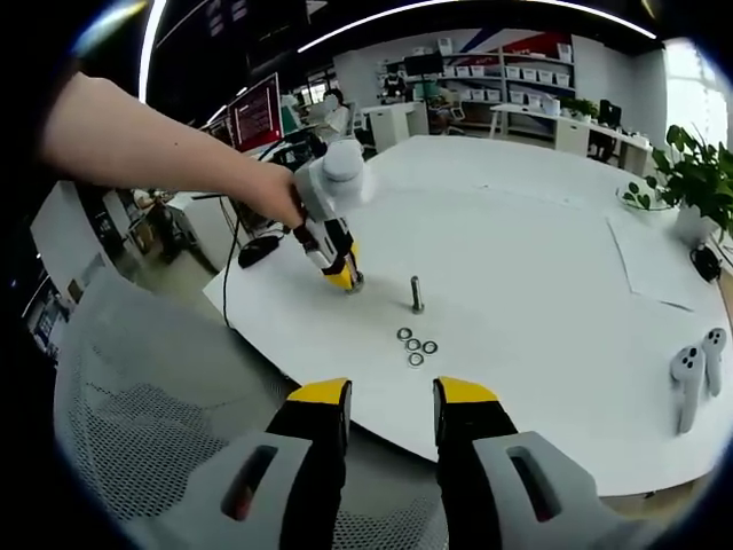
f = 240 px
* **3D distance between the surface at [580, 202] and the bare threaded stud located at [417, 295]:** 53.1 cm
* **front-most of the surface at [565, 163], the surface at [561, 340]:** the surface at [561, 340]
* **sensor-to-surface at [312, 292] distance:** 38.6 cm
* **sensor-to-bare threaded stud located at [417, 295] distance:** 29.7 cm
* **the surface at [580, 202] observed depth:** 44.7 cm
* **direct distance the surface at [561, 340]–the surface at [426, 304]:** 19.3 cm
